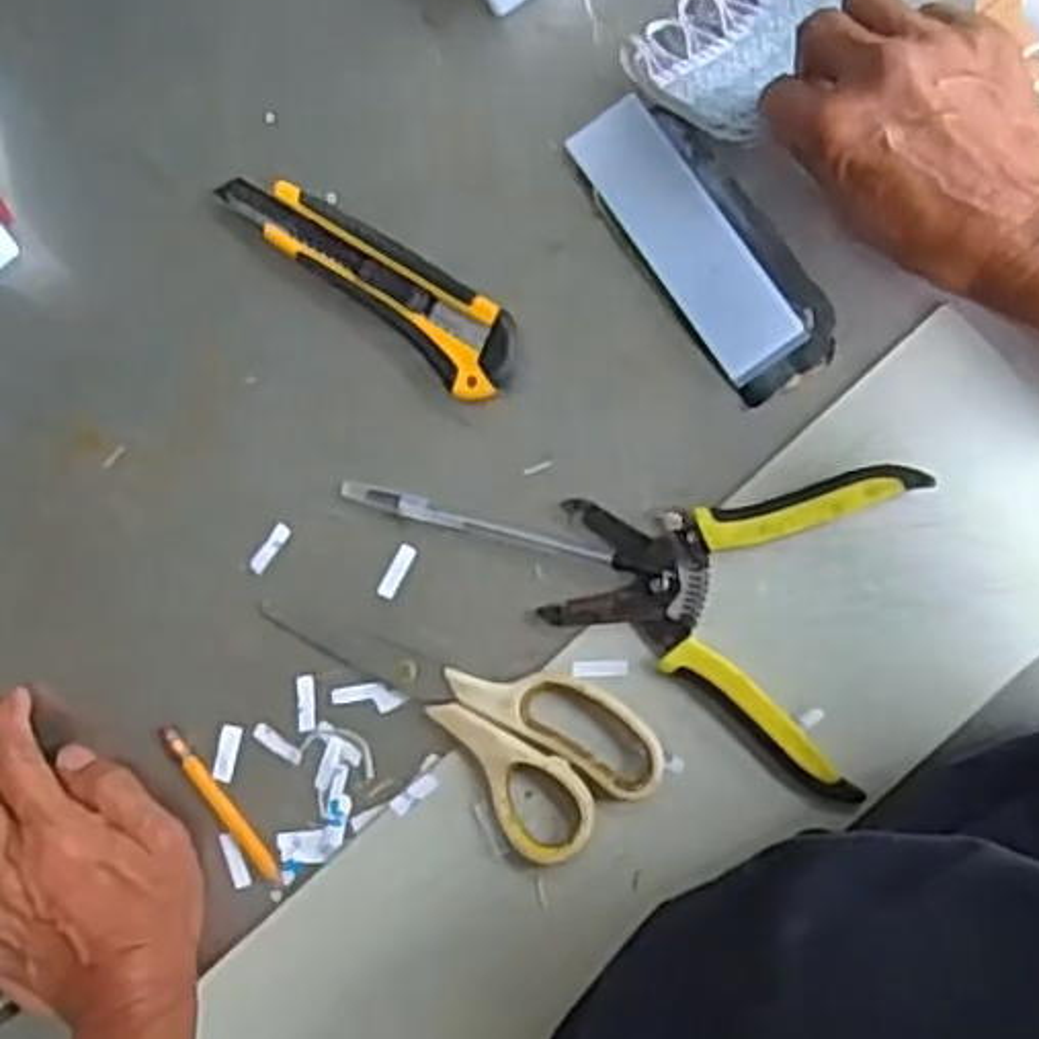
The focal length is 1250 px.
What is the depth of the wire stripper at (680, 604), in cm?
54.4
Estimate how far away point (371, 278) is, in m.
0.558
